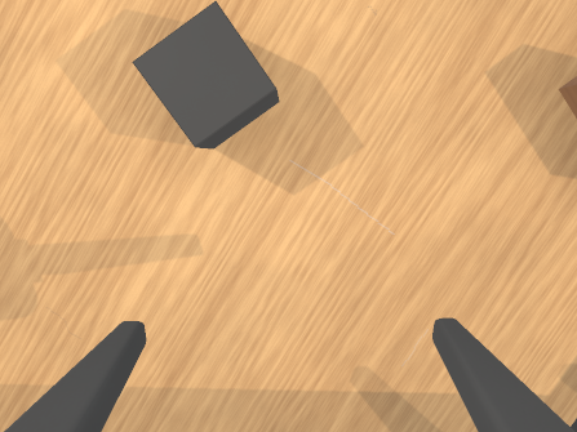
1. Is point column 396, row 178 nearer to the point the photo was taken from than the cube @ column 208, row 79? (yes/no)
no
2. I'd like the distance from the camera to point column 301, row 226. Report lengths in cm.
20cm
3. Under 10cm from the camera, point column 323, row 155? (yes/no)
no
4. Say the depth of point column 341, row 308. Report lengths in cm.
21cm
